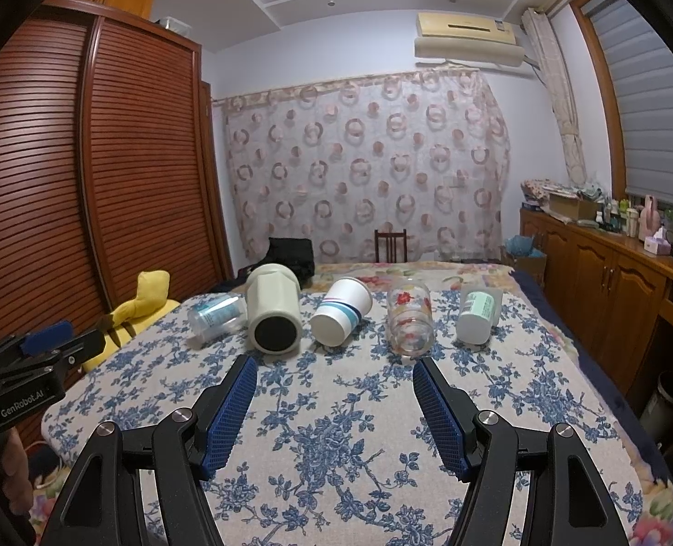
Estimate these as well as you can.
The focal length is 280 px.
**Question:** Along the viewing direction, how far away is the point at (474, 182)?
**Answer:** About 79.0 in

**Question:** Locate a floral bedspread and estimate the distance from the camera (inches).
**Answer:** (342, 422), 9.5 in

